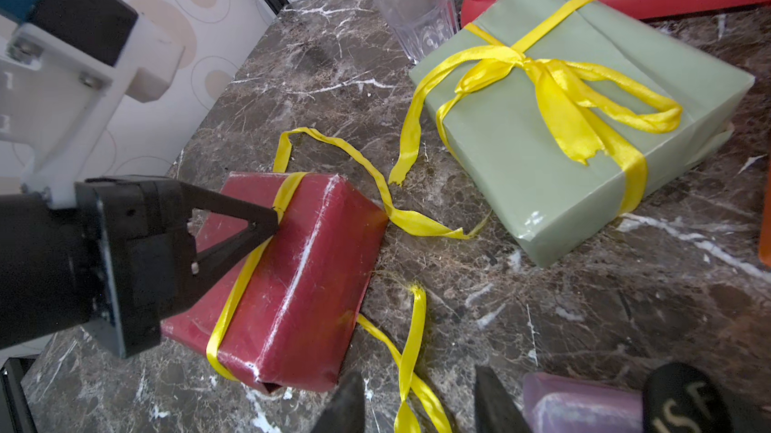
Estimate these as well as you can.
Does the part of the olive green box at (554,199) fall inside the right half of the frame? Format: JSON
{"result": "yes"}

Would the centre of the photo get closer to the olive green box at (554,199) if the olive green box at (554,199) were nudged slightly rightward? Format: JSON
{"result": "no"}

